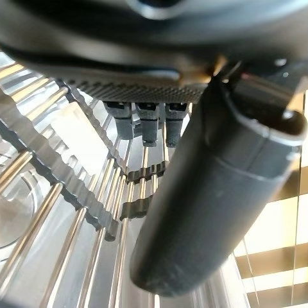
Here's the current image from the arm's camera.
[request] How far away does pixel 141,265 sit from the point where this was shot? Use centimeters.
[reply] roughly 6.8 cm
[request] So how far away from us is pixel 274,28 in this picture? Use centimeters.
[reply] roughly 4.2 cm
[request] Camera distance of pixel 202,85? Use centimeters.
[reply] roughly 6.2 cm
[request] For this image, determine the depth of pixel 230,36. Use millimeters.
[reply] roughly 43 mm
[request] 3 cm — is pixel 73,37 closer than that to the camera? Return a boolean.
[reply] false
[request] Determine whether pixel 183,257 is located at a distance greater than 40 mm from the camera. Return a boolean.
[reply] true
